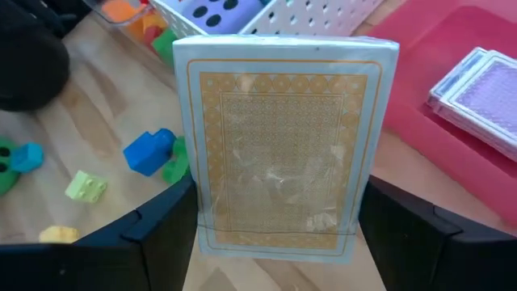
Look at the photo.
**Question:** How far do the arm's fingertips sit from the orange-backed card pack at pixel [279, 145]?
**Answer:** Right now, the orange-backed card pack at pixel [279, 145] is 1.1 in from the gripper tips.

